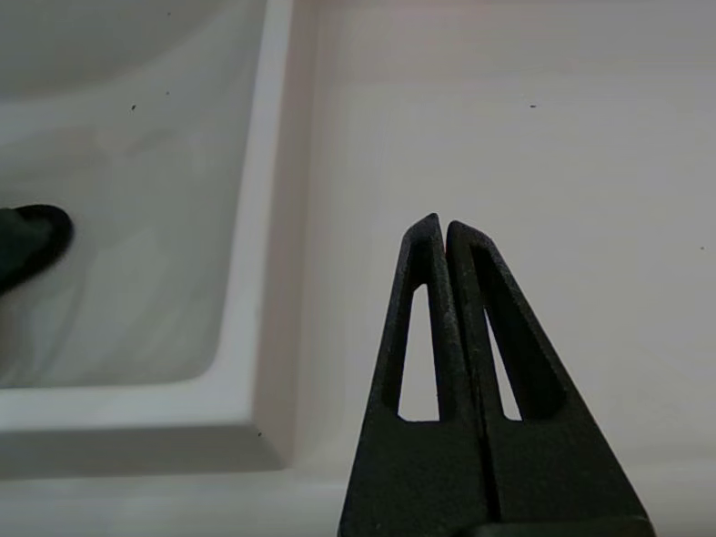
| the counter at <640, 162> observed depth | 31.3cm |
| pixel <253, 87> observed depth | 30.4cm |
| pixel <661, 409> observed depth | 24.6cm |
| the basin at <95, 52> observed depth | 43.1cm |
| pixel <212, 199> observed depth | 34.9cm |
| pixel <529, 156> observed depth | 32.4cm |
